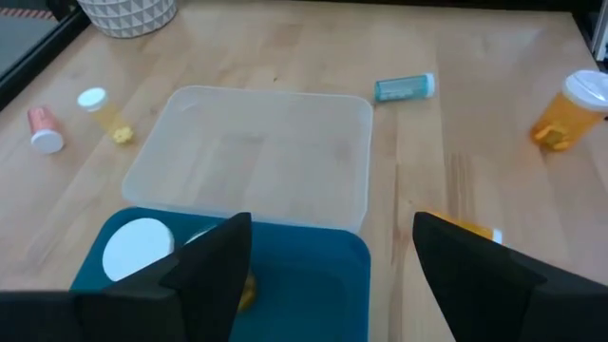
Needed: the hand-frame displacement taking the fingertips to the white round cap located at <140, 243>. 120 mm left; 57 mm down; 77 mm forward
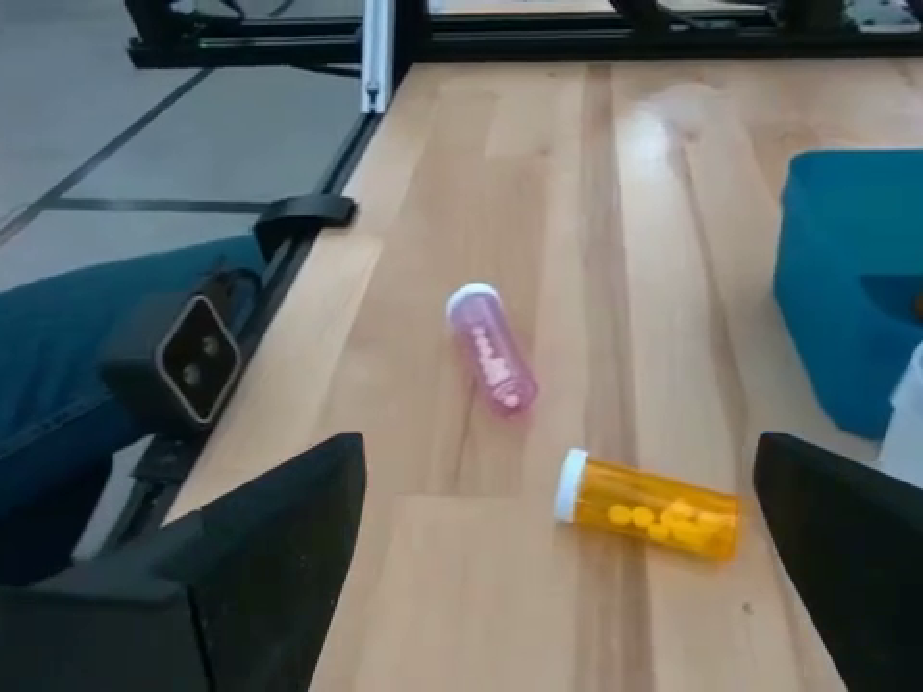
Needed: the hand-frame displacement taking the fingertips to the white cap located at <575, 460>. 17 mm right; 61 mm down; 100 mm forward
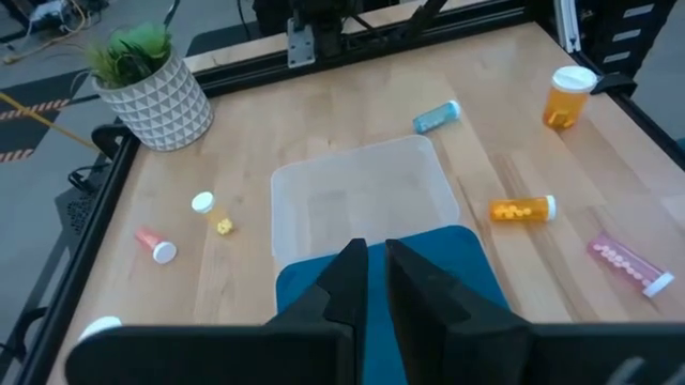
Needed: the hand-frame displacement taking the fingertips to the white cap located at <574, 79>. 256 mm right; 46 mm up; 327 mm forward
